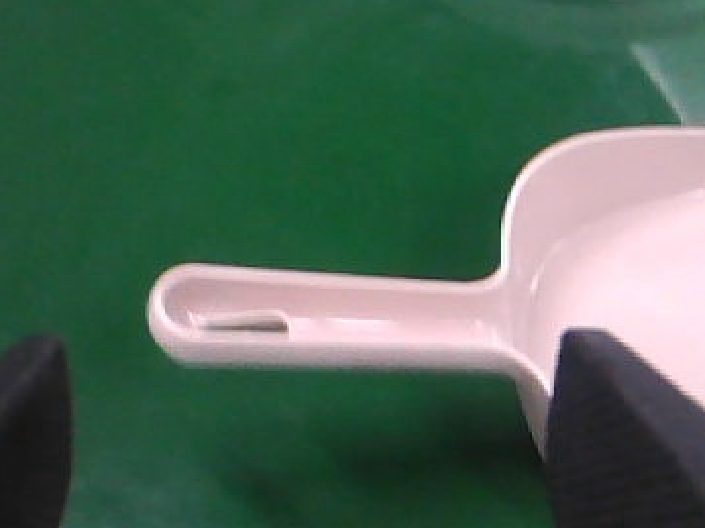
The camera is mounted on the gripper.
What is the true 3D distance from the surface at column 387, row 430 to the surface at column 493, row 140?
7 in
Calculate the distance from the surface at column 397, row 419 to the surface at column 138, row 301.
5 in
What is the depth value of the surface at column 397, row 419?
15 in
